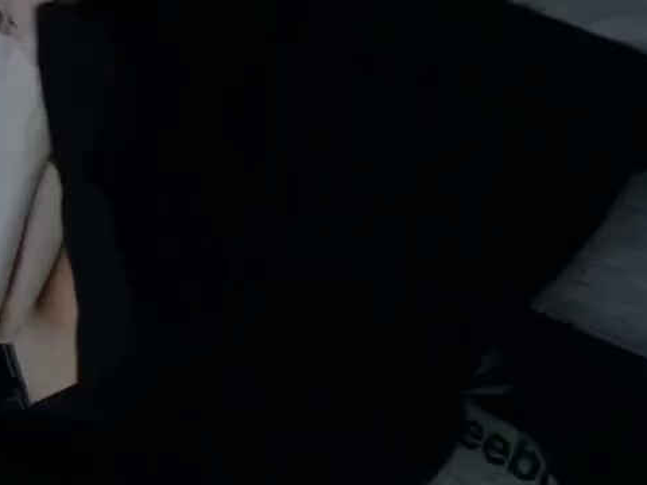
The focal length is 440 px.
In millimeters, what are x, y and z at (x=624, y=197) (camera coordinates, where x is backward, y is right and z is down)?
(-118, 83, -12)

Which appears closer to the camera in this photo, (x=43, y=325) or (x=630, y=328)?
(x=630, y=328)

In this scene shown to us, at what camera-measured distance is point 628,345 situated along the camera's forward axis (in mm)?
116

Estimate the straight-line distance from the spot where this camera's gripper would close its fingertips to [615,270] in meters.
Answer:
0.070

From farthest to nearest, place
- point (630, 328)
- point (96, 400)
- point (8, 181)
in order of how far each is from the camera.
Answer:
point (8, 181) → point (630, 328) → point (96, 400)

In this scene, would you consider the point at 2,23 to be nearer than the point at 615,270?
No

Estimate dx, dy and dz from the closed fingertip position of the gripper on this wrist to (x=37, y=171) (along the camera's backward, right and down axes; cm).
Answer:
(-18.8, -20.7, -6.7)

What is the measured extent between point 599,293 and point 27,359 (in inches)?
16.69

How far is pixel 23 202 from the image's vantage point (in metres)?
0.304

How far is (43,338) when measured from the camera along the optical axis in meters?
0.352

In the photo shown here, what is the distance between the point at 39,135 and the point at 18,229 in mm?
72

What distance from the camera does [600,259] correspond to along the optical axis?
0.121 metres

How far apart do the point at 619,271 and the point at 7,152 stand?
0.369 m

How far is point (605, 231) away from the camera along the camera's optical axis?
0.120 metres

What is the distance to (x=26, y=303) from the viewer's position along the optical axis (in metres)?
0.338

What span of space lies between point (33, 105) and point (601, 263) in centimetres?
33.3

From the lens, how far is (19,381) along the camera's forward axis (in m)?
0.381

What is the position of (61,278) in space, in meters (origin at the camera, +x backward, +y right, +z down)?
(-0.334, -0.200, 0.027)

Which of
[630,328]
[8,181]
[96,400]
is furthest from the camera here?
[8,181]

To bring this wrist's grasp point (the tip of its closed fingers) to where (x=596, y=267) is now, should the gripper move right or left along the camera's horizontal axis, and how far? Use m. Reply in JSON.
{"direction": "right", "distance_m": 0.065}

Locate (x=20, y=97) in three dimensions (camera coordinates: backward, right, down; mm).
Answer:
(-301, -208, -100)

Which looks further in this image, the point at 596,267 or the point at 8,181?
the point at 8,181

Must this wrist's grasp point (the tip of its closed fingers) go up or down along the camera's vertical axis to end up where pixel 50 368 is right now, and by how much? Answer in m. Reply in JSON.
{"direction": "down", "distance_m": 0.080}

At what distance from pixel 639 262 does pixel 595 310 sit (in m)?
0.018

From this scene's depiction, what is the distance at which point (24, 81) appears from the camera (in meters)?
0.300

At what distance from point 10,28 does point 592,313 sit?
401 mm

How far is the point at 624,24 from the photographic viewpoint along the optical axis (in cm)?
11.9
